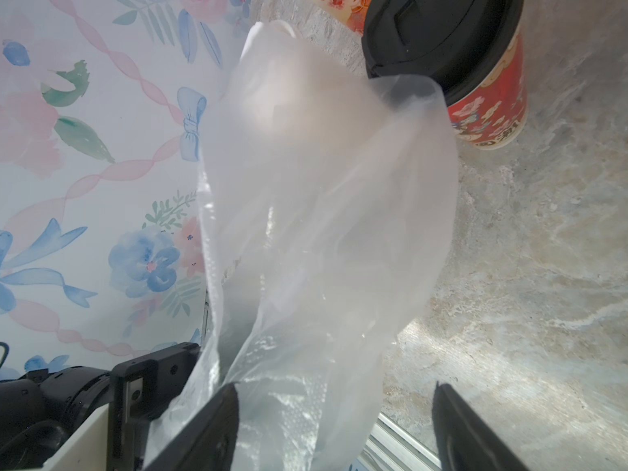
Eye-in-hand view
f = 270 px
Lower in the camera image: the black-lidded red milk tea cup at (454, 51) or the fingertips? the fingertips
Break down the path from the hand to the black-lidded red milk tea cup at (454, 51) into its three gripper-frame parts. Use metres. right by 0.057, then up by 0.108, then forward by 0.105
